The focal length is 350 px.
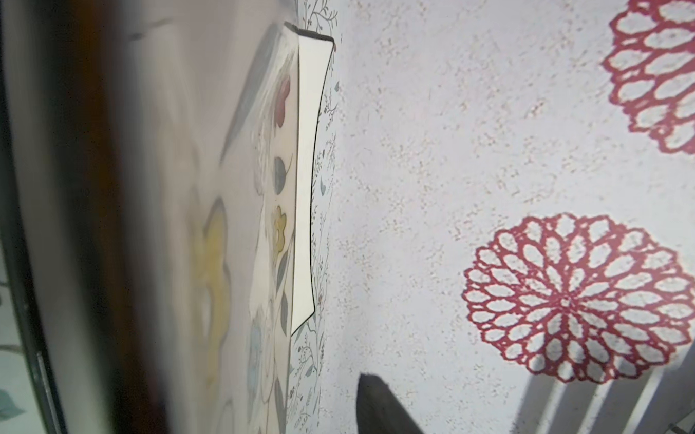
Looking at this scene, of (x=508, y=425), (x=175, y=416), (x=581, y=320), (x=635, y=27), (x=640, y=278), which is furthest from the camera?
(x=508, y=425)

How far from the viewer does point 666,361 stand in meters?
0.465

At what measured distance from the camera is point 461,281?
497 mm

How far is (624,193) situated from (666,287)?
0.337ft

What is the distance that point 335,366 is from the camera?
611 mm

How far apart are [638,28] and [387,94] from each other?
0.221 meters

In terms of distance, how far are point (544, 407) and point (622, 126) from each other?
341mm

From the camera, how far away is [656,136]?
39.2cm

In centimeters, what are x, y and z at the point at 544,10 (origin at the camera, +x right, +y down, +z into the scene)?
(18.4, -19.0, 37.3)

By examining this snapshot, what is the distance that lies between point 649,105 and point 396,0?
10.08 inches

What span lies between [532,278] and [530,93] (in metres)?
0.204

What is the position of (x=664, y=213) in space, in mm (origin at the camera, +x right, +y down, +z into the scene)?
(301, -6, 414)

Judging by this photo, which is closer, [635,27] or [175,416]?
[175,416]

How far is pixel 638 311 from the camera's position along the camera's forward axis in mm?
454

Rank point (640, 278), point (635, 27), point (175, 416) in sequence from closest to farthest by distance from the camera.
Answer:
point (175, 416)
point (635, 27)
point (640, 278)

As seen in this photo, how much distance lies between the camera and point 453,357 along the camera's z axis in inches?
21.33

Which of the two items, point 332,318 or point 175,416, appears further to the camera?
point 332,318

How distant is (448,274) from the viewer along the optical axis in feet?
1.636

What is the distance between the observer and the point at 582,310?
47.0 cm

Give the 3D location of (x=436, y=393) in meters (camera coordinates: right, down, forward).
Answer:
(0.123, 0.247, 0.572)

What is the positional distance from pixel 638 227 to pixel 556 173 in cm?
8.9

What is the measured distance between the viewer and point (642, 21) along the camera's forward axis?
36.3 centimetres

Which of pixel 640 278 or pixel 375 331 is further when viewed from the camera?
pixel 375 331
